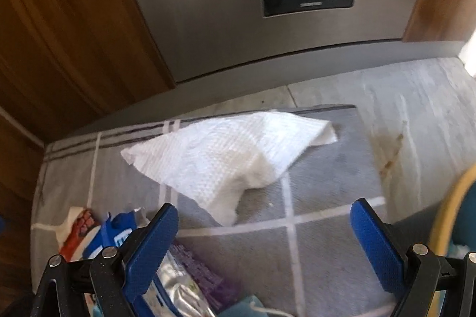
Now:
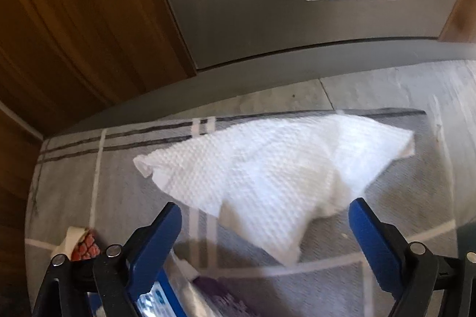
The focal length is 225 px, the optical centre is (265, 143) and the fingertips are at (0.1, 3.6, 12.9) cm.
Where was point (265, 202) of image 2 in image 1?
[200, 171]
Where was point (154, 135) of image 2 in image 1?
[136, 134]
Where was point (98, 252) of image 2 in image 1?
[93, 223]
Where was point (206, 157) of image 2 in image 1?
[171, 147]
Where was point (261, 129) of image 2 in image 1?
[208, 125]
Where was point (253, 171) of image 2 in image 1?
[197, 153]
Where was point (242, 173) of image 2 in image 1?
[191, 155]
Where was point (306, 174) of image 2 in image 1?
[232, 154]
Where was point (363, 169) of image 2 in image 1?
[284, 152]
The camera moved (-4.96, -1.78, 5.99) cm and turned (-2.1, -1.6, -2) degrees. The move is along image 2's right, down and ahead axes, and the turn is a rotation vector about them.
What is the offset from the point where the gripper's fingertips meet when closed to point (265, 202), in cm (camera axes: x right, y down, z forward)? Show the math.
Same point in image 1: (200, 171)
Lens distortion: too large to triangulate
Depth ≈ 12.3 cm
Right of the camera = (x - centre x) × depth / focal length = (265 - 265) × 12.3 / 225 = 0.0 cm
Down from the camera = (y - centre y) × depth / focal length = (202 - 143) × 12.3 / 225 = 3.2 cm
Offset = (right, down, depth) - fingertips = (0.0, 3.2, 12.3) - (0.1, 3.6, 12.9) = (-0.1, -0.4, -0.6) cm
Between the fingers? yes
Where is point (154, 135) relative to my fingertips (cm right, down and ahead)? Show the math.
Same point in image 1: (136, 134)
Lens distortion: too large to triangulate
Depth ≈ 19.6 cm
Right of the camera ≈ -10.6 cm
Down from the camera ≈ -0.7 cm
Offset = (right, down, depth) - fingertips = (-10.6, -0.7, 19.6) - (0.1, 3.6, 12.9) = (-10.7, -4.3, 6.7) cm
Between the fingers? no
